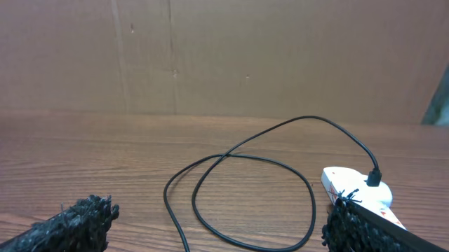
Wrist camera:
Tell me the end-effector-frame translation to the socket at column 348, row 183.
0.178 m right, 0.139 m down, 0.187 m forward
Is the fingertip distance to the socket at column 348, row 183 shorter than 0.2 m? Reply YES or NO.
NO
